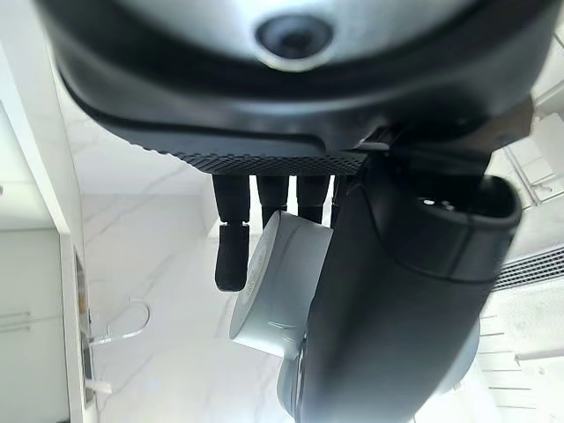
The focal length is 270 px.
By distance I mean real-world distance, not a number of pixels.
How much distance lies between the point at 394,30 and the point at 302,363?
9.4 cm

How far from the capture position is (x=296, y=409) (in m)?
0.09

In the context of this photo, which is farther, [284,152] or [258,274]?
[258,274]

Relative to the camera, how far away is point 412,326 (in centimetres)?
6.7

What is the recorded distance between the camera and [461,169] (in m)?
0.06

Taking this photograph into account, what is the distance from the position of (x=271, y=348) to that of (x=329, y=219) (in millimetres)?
85

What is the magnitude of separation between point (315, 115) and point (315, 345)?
6.6cm

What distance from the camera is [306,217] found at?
164 mm

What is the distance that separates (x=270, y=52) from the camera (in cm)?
5.0

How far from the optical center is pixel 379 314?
0.07 metres

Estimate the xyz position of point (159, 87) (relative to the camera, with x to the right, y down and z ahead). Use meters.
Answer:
(-0.026, -0.026, 0.052)

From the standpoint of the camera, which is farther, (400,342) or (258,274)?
(258,274)

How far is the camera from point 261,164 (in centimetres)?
9.3

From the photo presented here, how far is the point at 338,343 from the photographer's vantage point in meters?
0.07

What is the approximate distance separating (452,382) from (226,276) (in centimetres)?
10.8

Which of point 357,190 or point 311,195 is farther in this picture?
point 311,195

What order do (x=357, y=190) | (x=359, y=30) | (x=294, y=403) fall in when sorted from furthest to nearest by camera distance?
(x=294, y=403) → (x=357, y=190) → (x=359, y=30)

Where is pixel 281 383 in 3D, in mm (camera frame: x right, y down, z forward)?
(-5, 63, 105)

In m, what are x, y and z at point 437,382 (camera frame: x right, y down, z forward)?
(0.038, 0.042, 0.071)

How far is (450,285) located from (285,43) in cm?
6.1

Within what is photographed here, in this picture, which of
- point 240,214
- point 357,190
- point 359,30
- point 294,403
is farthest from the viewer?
point 240,214

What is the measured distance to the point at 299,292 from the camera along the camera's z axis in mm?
104

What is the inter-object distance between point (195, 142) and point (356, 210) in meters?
0.04
